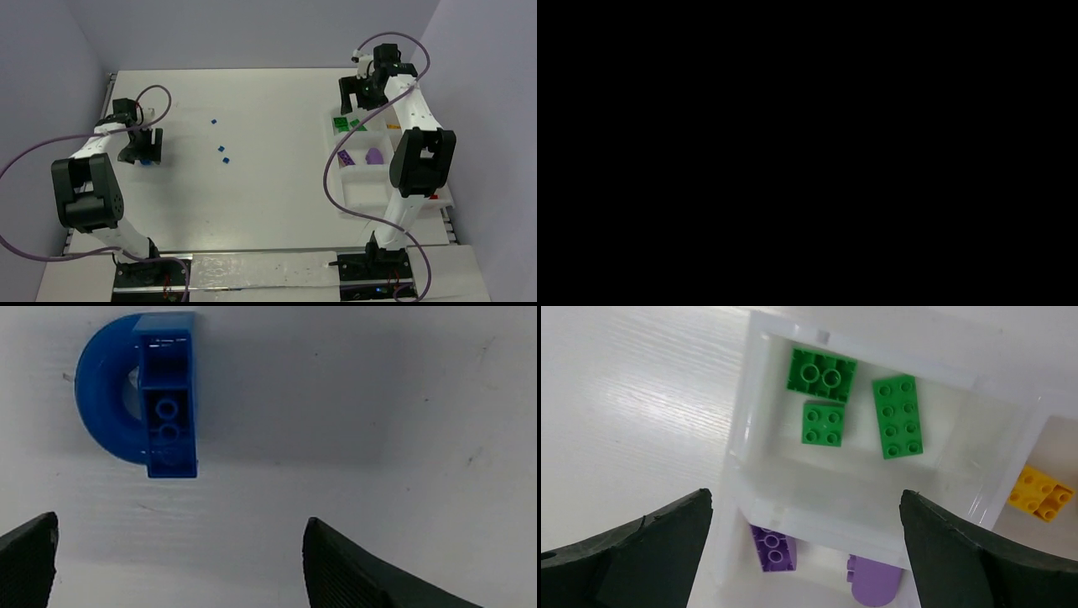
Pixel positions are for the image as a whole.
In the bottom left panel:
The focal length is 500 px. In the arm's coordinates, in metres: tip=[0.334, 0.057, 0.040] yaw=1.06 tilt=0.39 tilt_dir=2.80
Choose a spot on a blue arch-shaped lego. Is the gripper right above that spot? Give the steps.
Blue arch-shaped lego: at (144, 394)
Where the gripper would land: (189, 467)
Gap right in the image ≈ -0.011 m
Gap up in the image ≈ 0.036 m
Image right, in the arm's axes = (cos(yaw), sin(yaw)) = (cos(1.06), sin(1.06)) = (0.489, 0.872)
Image up, in the arm's axes = (-sin(yaw), cos(yaw)) = (-0.872, 0.489)
Move = gap right × image right + gap up × image up = -0.011 × (0.489, 0.872) + 0.036 × (-0.872, 0.489) = (-0.037, 0.008) m
New position = tip + move = (0.334, 0.057) + (-0.037, 0.008) = (0.297, 0.065) m
Length of the move = √((-0.037)² + 0.008²) = 0.038 m
Lined up (within 0.02 m)? 0.038 ≥ 0.02, so no
